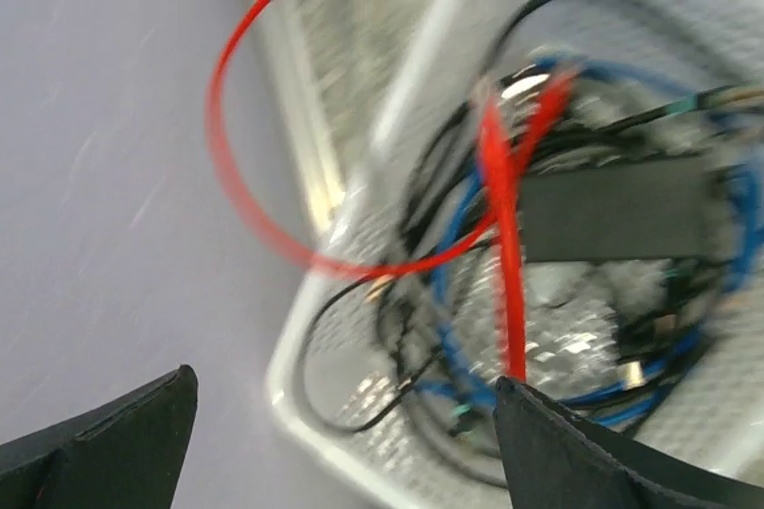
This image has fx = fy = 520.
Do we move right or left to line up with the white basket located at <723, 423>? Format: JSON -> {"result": "right"}
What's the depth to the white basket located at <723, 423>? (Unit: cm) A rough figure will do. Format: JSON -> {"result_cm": 29}
